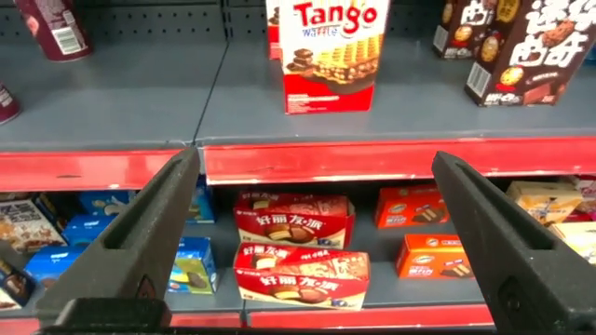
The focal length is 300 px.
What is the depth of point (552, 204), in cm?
59.4
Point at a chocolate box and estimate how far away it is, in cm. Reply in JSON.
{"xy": [313, 277], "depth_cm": 50.6}
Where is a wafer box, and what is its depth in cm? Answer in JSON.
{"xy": [433, 259], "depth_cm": 56.4}
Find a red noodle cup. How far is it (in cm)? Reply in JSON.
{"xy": [50, 20], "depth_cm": 42.7}
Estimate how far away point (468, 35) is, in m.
0.424
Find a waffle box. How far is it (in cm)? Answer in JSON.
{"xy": [331, 31], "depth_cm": 30.1}
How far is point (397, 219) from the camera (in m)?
0.681
